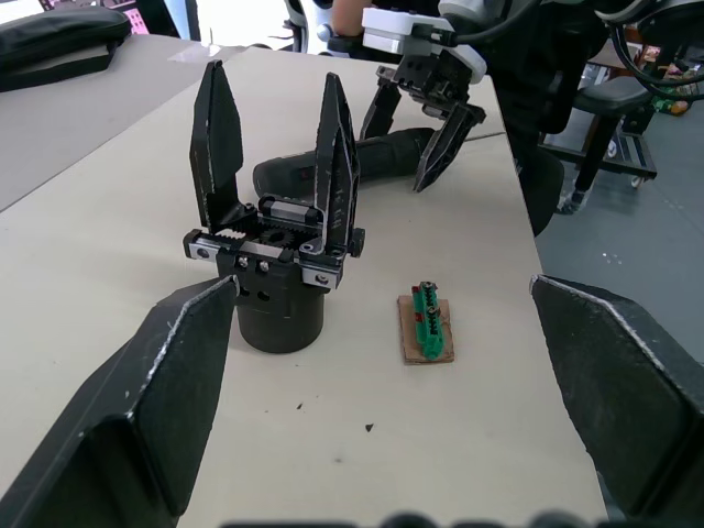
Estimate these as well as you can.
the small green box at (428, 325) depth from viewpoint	23.3 centimeters
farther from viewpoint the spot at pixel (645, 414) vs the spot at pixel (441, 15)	The spot at pixel (441, 15)
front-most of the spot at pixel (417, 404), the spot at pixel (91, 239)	The spot at pixel (417, 404)
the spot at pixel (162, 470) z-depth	6.4 centimeters
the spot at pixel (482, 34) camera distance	31.4 centimeters
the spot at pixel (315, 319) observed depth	22.9 centimeters
